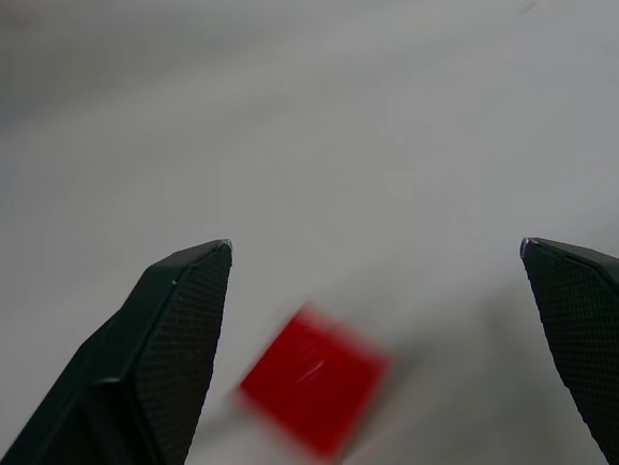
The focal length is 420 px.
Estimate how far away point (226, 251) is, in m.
0.097
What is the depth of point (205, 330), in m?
0.083
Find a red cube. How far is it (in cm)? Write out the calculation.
Position in the image: (313, 378)
Opposite edges: (280, 427), (352, 334)
Size in pixels = √((352 - 280)² + (427 - 334)²) = 118 px
Actual size ≈ 2.7 cm
Distance from the camera = focal length · actual size / size in pixels = 420 · 2.7 / 118 = 9.6 cm
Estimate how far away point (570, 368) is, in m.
0.083
